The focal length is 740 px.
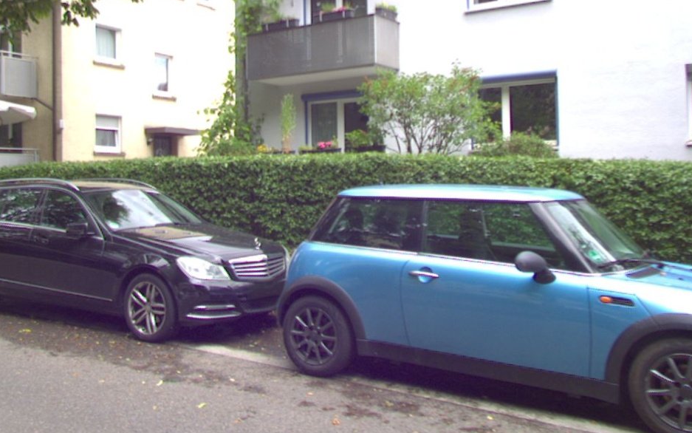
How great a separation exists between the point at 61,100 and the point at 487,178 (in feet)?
59.2

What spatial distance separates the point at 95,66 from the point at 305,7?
917 cm

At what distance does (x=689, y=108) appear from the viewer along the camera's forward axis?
44.2ft

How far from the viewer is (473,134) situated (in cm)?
1280

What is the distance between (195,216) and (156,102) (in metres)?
18.6

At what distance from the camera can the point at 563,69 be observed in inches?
568

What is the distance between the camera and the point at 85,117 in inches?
899

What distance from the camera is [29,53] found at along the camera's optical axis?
22.9 m

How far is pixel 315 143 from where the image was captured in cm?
1788

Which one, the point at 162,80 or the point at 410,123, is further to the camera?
the point at 162,80

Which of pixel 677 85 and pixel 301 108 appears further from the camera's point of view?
pixel 301 108

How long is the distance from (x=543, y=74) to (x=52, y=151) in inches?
602

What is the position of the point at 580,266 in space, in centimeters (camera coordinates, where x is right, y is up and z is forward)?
(143, -29, 473)

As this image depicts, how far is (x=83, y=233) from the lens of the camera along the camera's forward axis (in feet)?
22.6

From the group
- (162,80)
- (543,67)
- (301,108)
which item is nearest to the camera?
(543,67)

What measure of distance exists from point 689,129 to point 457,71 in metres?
4.16

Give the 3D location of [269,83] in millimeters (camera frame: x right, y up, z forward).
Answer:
(-1791, 3026, 17010)

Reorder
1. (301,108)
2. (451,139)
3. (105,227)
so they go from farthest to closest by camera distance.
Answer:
1. (301,108)
2. (451,139)
3. (105,227)

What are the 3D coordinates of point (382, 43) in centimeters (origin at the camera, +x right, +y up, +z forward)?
(78, 374, 1619)

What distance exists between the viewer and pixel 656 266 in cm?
488

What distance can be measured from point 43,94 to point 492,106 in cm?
1538

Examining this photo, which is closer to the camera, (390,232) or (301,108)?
(390,232)

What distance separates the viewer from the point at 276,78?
16518mm
